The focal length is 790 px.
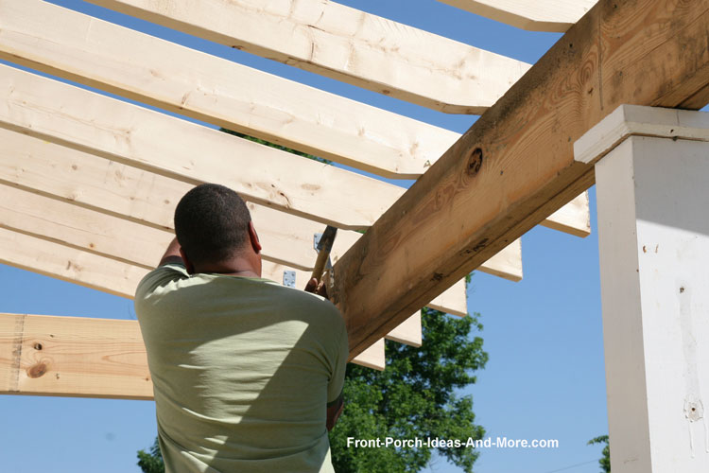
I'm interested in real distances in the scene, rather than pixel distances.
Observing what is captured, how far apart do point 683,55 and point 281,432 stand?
1.31 metres

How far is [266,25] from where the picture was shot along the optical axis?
2.71m

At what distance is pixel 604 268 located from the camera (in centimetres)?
174

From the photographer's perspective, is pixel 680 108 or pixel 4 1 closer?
pixel 680 108

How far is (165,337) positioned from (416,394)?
14.5 meters

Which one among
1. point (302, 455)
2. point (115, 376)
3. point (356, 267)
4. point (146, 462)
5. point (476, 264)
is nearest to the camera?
point (302, 455)

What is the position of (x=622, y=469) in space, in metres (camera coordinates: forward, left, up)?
(1.59, -0.54, -0.47)

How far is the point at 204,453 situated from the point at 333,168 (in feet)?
6.27

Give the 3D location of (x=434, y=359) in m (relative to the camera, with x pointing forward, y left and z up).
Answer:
(16.91, -1.70, -2.61)

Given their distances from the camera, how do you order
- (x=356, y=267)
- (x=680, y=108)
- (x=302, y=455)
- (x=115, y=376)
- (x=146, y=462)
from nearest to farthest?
(x=680, y=108), (x=302, y=455), (x=356, y=267), (x=115, y=376), (x=146, y=462)

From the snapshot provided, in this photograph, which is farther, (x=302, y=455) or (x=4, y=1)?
(x=4, y=1)

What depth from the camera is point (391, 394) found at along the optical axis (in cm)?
1585

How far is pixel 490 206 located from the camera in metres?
2.41

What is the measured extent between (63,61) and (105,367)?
2.24m

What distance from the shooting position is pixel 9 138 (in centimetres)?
425

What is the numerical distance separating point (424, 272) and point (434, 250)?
103mm

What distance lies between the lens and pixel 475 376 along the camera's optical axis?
17016 mm

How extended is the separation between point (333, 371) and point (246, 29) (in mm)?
1205

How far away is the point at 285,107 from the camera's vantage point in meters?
3.23

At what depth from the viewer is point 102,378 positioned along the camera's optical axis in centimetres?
469

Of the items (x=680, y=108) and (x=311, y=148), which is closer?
(x=680, y=108)

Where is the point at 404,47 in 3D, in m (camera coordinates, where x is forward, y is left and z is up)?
(2.82, -0.18, 0.67)

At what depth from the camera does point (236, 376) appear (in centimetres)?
209
